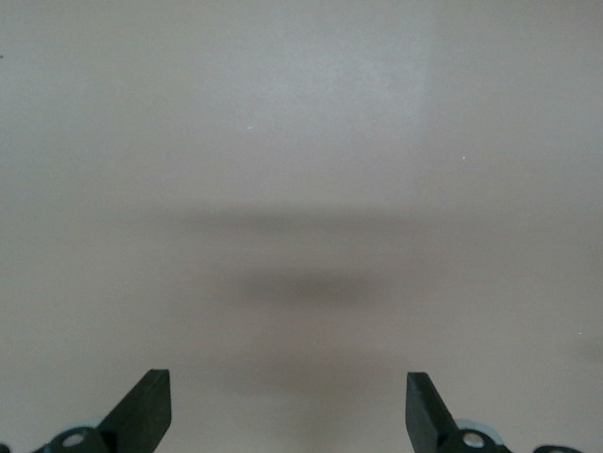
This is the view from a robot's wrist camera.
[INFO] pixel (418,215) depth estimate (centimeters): 52.7
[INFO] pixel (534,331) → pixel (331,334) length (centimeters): 29.0
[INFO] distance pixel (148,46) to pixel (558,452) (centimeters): 54.5
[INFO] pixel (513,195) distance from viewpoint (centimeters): 51.8
